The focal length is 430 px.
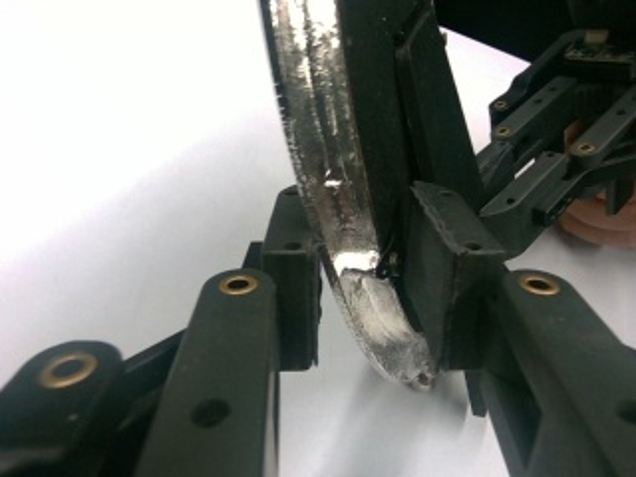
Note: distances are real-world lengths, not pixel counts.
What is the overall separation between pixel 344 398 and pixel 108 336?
0.286 feet

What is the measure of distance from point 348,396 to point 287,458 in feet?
0.10

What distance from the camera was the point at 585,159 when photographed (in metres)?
0.15

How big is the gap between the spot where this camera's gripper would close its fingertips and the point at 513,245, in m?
0.07

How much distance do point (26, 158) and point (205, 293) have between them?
0.595ft

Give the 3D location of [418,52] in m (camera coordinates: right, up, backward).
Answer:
(0.023, 0.043, -0.098)

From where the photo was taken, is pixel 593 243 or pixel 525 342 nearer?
pixel 525 342

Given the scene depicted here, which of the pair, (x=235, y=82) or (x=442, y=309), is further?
(x=235, y=82)

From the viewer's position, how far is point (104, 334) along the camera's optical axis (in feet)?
0.51

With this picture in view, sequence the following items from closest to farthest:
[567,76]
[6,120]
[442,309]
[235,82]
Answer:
1. [442,309]
2. [567,76]
3. [6,120]
4. [235,82]

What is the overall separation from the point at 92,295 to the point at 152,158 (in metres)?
0.09

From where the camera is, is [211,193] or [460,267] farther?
[211,193]

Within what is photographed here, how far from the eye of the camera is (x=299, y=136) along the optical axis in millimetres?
82

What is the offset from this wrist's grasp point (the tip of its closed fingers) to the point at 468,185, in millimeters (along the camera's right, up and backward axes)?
(40, 13, -34)

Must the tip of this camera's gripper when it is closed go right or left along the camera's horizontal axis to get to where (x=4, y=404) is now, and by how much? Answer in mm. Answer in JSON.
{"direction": "left", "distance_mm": 49}

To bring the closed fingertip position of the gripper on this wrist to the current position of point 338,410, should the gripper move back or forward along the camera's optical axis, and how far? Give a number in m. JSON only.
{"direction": "forward", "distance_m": 0.046}

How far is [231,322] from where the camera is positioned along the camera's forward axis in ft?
0.22

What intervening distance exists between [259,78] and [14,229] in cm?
18.5

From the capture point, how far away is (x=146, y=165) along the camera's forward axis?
220 mm

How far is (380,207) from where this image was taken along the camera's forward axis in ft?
0.30

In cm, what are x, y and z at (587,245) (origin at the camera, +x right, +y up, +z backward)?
(16.1, -0.4, -24.9)

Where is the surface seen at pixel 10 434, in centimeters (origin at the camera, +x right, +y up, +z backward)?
(-3.5, -2.3, -5.1)

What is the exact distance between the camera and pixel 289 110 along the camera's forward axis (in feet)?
0.26

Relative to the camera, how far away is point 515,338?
0.07 meters

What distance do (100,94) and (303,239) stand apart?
222mm

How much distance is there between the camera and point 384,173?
0.09 meters

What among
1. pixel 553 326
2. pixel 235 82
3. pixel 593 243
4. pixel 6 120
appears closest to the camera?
pixel 553 326
